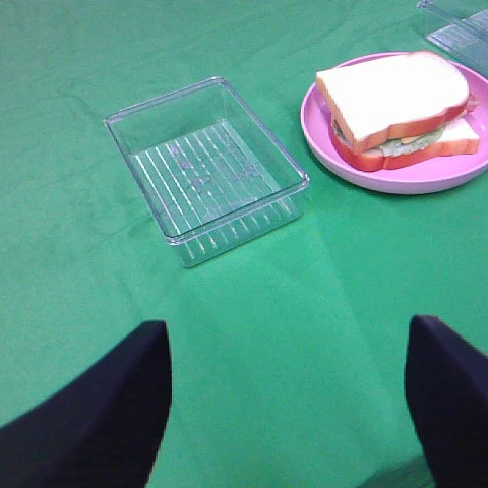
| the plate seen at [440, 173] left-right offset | 15.6 centimetres to the right. |
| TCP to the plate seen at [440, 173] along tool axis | 37.1 centimetres. |
